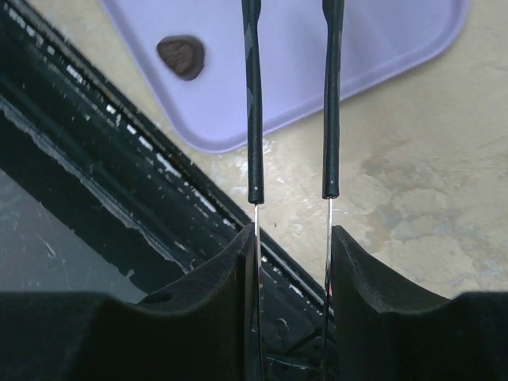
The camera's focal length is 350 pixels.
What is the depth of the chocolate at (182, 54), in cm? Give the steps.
Real size ≈ 2.8 cm
Edge pixels: (169, 68), (197, 40)
Apparent size = √((197 - 169)² + (68 - 40)²) = 40 px
Distance = focal length × real size / apparent size = 350 × 2.8 / 40 = 24.5 cm
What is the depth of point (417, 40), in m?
0.235
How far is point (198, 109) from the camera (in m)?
0.262
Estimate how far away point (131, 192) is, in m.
0.288
